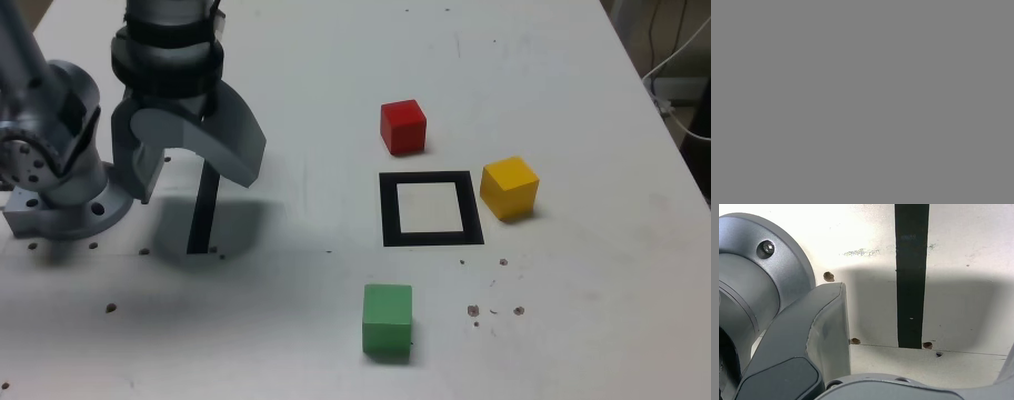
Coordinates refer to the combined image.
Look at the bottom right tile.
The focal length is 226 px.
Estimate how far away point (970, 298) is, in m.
0.160
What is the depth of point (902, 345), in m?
0.202
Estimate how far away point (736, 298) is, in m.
0.136
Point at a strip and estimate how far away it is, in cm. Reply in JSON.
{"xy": [911, 253], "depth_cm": 15.1}
